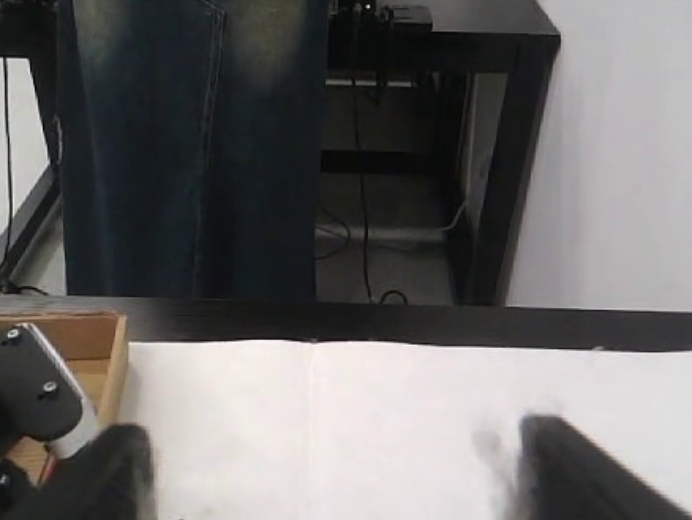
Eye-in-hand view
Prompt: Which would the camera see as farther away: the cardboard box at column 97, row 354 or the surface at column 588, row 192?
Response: surface at column 588, row 192

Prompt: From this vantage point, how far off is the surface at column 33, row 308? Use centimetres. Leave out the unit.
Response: 62.8

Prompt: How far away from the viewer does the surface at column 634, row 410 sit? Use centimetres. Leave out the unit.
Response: 55.9

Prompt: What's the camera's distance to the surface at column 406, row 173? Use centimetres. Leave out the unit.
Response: 228.6

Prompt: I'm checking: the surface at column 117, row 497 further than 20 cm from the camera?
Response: no

